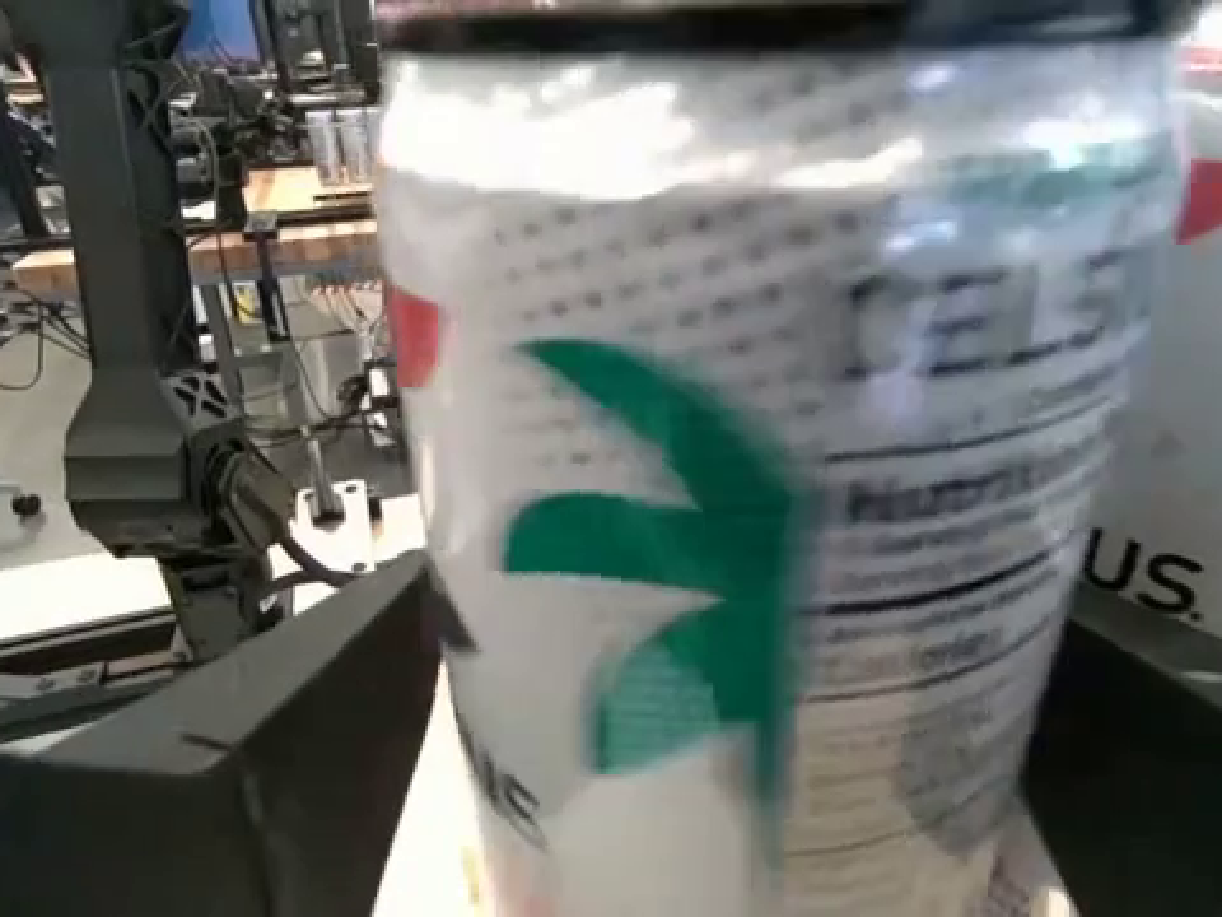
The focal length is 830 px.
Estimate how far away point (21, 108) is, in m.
1.608
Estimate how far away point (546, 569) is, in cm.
6.9
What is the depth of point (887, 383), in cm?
5.8
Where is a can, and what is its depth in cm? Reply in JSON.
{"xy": [770, 271], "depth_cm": 5.5}
